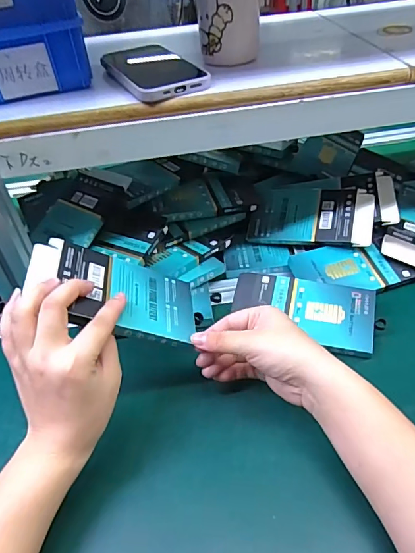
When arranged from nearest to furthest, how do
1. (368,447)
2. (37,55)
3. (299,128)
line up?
(368,447), (37,55), (299,128)

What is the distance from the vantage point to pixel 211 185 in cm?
59.7

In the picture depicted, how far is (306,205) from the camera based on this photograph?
21.99 inches

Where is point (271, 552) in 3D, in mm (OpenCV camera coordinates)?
(49, 211, 329)

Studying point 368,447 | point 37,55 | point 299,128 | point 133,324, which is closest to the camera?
point 368,447

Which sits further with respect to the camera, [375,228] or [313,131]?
[375,228]

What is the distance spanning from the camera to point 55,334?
325 mm

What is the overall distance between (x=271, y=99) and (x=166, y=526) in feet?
1.276

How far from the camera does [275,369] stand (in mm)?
361

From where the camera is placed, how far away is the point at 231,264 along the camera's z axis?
557 millimetres

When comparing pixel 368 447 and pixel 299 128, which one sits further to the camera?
pixel 299 128

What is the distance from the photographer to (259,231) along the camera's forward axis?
570mm

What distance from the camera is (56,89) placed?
434 mm

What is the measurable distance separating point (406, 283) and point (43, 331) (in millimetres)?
409

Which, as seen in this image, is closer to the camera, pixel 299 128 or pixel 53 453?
pixel 53 453

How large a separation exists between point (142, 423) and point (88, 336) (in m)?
0.126

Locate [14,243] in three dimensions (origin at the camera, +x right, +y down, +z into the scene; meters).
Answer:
(-0.195, -0.033, 0.435)

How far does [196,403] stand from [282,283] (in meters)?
0.168

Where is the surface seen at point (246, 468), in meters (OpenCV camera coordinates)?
(0.034, 0.168, 0.377)

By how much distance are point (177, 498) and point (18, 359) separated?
0.176 meters

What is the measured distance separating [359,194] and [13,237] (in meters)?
0.411

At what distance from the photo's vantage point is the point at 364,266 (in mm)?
520

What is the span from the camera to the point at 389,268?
51.6 cm
